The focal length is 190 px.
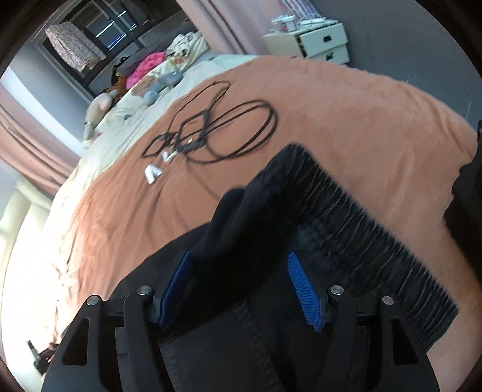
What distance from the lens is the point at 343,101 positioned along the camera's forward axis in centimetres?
22.1

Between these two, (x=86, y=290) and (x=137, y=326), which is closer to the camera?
(x=137, y=326)

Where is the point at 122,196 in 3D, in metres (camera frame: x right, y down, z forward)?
(-0.262, -0.001, 0.373)

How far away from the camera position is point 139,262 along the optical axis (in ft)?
0.821

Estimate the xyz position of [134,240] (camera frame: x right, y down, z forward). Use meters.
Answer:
(-0.175, 0.071, 0.279)

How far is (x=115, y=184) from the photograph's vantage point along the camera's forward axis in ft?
1.426

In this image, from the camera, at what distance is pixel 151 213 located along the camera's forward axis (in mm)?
290

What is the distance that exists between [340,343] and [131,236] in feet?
1.079

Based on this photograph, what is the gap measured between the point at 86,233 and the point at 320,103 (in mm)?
615

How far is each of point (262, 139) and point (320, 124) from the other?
0.269 feet

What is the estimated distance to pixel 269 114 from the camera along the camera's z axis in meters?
0.278

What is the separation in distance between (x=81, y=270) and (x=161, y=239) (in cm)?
32.6

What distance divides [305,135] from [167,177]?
231 mm

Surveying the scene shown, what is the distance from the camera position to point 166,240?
0.247m

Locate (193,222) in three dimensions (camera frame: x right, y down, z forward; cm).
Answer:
(-6.2, 3.3, 24.2)

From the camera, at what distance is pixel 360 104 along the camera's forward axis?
20.6 cm

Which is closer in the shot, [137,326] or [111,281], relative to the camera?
[137,326]

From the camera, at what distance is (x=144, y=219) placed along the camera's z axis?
29.1 cm

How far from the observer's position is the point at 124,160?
1.615ft

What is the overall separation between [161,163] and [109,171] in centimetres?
32.4
